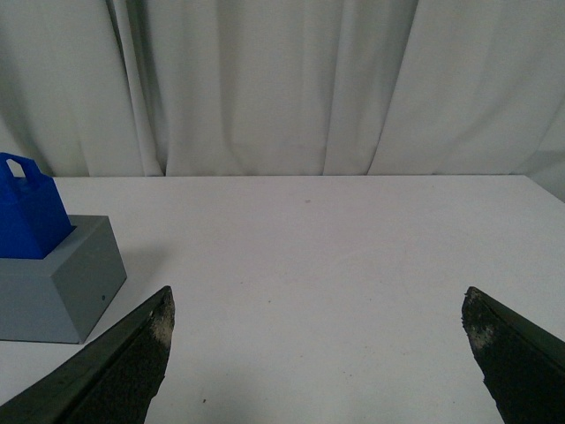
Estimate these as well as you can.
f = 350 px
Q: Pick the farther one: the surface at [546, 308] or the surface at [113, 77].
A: The surface at [113, 77]
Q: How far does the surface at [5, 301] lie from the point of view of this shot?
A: ~28.7 cm
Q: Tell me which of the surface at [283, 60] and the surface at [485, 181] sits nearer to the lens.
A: The surface at [283, 60]
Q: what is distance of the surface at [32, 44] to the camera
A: ~49.4 cm
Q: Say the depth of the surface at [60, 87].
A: ~53.1 cm
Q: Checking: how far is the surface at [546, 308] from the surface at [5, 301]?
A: ~49.6 cm
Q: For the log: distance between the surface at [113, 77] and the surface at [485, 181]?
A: ~62.2 cm
